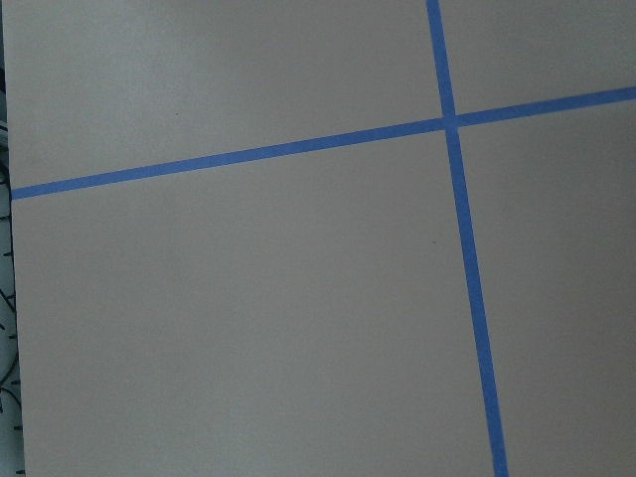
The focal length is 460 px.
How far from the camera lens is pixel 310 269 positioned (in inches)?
14.66

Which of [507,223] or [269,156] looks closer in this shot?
[507,223]

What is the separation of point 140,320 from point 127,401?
0.226ft

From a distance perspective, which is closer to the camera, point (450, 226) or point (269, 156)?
point (450, 226)

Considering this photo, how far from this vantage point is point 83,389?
1.300 feet

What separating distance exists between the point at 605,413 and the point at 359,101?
29.8 cm

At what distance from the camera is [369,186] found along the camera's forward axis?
370mm

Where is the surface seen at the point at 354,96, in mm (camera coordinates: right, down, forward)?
(29, -118, 378)

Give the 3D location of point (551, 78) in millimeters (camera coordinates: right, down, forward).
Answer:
(178, -125, 354)

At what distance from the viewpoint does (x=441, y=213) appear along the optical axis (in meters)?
0.359

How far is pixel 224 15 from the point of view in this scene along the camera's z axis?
1.319 ft

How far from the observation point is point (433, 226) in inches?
14.15

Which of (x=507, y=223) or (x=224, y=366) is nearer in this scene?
(x=507, y=223)

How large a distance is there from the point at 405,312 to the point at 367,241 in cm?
6.3

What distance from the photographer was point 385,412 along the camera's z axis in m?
0.355

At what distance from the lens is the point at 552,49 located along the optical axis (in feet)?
1.166

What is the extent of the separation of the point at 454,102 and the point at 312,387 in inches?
9.87

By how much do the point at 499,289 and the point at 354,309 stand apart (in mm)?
111

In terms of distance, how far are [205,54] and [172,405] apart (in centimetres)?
30.1

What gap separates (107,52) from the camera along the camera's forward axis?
0.418 metres

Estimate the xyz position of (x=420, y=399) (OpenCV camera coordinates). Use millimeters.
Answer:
(78, 121, 351)
